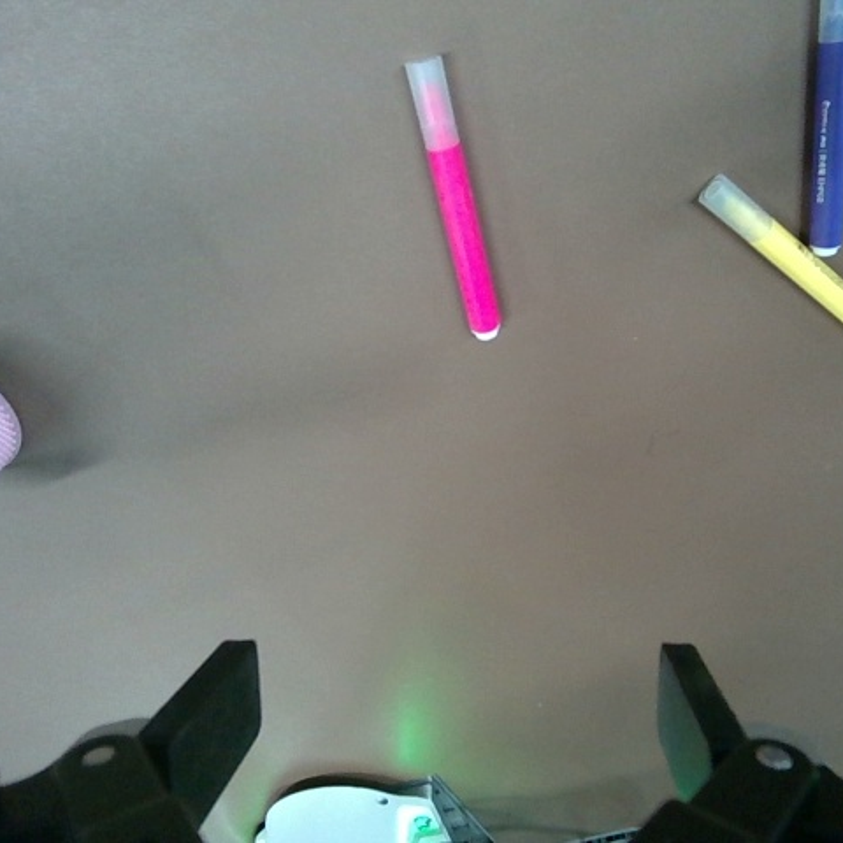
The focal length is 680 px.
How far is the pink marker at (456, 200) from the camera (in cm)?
30.9
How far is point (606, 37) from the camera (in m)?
0.284
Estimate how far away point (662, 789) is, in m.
0.672
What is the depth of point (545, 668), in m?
0.543
